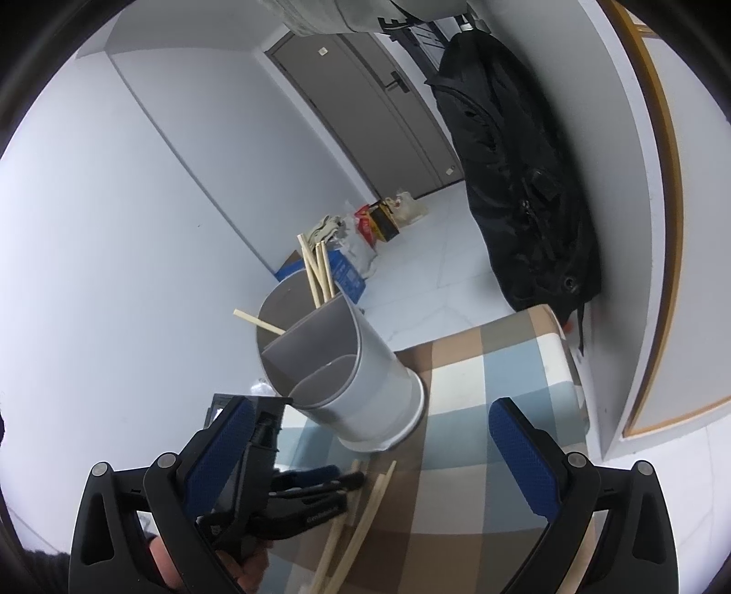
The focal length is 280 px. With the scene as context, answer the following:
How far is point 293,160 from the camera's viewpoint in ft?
5.780

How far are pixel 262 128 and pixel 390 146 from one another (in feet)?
3.599

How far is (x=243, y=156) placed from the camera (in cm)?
137.6

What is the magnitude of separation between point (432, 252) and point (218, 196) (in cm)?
118.8

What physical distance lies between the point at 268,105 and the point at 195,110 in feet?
2.369

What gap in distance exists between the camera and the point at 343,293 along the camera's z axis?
0.817 ft

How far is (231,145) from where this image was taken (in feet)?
4.279

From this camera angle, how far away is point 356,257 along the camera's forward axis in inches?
63.24

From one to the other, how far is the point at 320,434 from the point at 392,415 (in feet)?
0.450

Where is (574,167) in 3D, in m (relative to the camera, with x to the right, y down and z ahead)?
(0.248, -0.184, 0.243)

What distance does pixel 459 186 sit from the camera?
80.61 inches

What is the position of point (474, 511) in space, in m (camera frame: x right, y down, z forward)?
(0.081, 0.156, 0.174)

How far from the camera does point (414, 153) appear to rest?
2.089 meters

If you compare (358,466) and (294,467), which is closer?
(358,466)

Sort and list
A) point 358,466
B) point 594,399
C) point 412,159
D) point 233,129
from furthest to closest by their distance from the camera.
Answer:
1. point 412,159
2. point 233,129
3. point 594,399
4. point 358,466

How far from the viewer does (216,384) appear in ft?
3.343

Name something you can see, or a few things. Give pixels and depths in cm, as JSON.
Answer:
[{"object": "grey door", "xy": [365, 114], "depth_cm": 191.7}, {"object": "black coat", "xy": [525, 182], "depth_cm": 24.9}, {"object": "grey divided utensil holder", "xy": [365, 389], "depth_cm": 23.1}]

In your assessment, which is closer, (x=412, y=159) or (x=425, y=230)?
(x=425, y=230)
